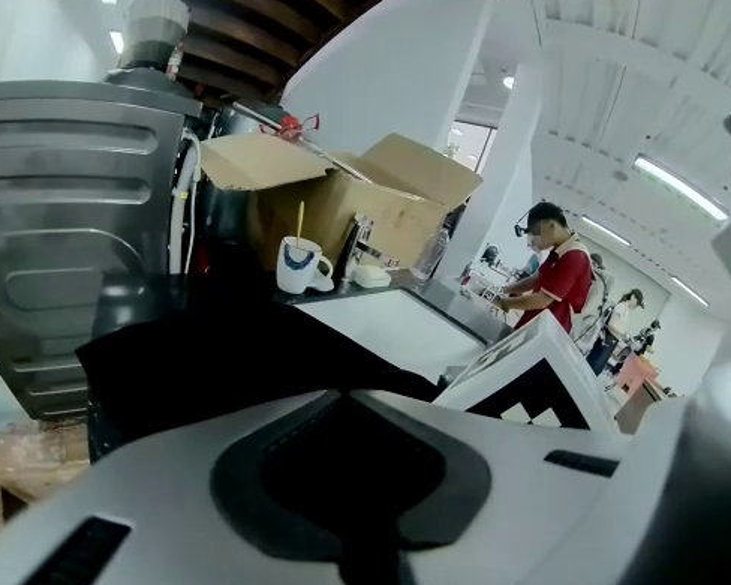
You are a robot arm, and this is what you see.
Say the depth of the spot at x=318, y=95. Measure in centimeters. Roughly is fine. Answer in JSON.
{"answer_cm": 139}
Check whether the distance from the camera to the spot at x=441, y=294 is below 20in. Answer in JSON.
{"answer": false}
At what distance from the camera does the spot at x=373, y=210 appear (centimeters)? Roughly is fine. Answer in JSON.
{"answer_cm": 56}
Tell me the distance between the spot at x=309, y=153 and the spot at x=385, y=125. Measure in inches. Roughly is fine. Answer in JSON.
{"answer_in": 36}
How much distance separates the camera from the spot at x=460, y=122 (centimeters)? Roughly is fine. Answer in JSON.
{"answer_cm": 405}
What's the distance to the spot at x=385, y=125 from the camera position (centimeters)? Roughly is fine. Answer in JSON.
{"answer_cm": 110}
